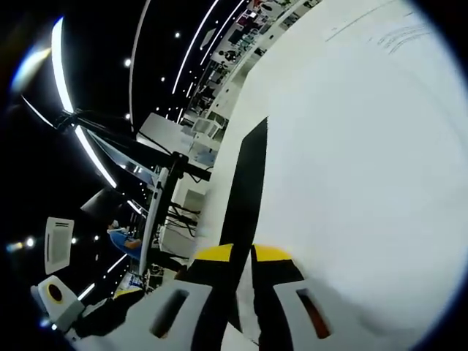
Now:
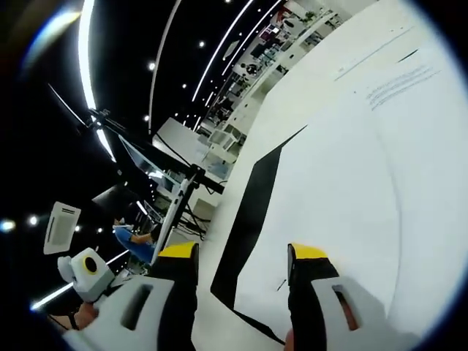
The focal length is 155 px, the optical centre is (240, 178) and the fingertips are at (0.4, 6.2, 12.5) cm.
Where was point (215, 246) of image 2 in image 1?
[209, 240]
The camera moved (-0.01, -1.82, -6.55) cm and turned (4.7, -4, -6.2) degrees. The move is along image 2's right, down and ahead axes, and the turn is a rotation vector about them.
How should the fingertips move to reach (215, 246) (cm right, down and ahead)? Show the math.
Match in image 1: (209, 240)
Lens distortion: small
With the camera's turn undone = (209, 240) rotated by (-4.7, 4, 6.2) degrees = (212, 251)
Parallax in y = 251 - 246 = 5 px, too small to triangulate
Estimated depth ≈ 34.1 cm
Right of the camera ≈ -5.9 cm
Down from the camera ≈ 16.0 cm
Offset = (right, down, depth) - fingertips = (-5.9, 16.0, 34.1) - (0.4, 6.2, 12.5) = (-6.3, 9.8, 21.6) cm
Would the fingertips close on that exact spot? no
